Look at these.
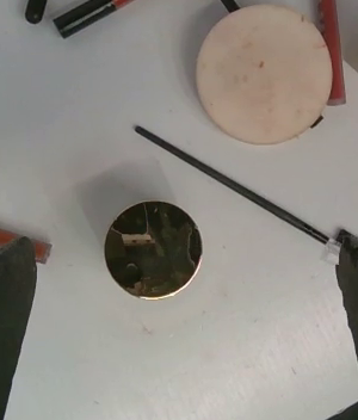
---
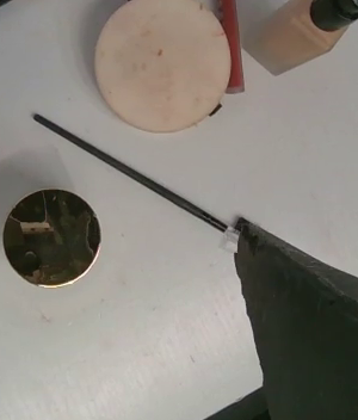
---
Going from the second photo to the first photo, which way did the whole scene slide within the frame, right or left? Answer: right
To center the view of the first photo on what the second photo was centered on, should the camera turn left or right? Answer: right
